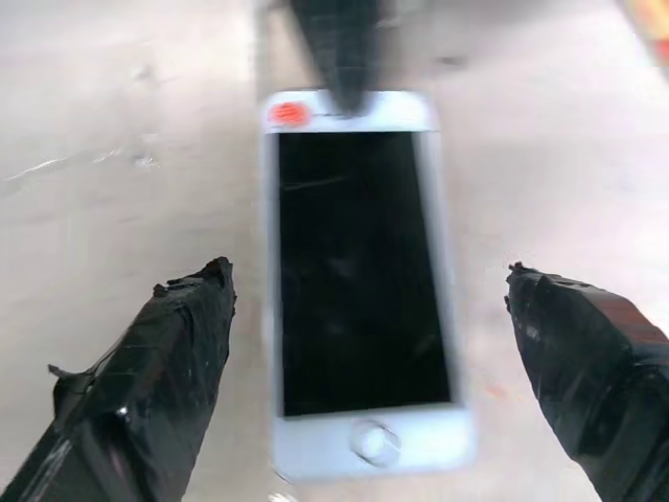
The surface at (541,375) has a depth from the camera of 0.08 m.
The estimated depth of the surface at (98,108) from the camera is 0.15 m.
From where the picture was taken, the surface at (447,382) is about 0.13 m away.
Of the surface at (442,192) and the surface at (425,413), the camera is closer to the surface at (425,413).
